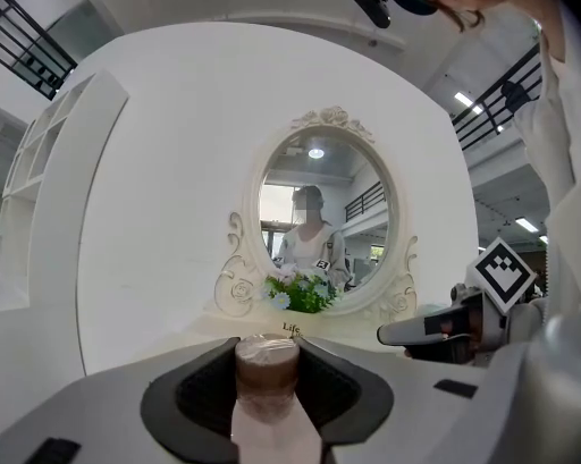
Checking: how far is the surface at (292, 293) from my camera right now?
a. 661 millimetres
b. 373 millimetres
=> b.
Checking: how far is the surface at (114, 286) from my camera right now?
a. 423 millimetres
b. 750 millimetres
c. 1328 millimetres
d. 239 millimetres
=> a.
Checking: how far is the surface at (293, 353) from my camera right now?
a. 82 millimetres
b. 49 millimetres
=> a.
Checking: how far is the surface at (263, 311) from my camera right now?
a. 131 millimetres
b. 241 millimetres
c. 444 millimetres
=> c.
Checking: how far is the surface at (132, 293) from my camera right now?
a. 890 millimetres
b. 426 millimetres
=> b.
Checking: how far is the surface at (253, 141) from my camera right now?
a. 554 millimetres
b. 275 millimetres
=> a.
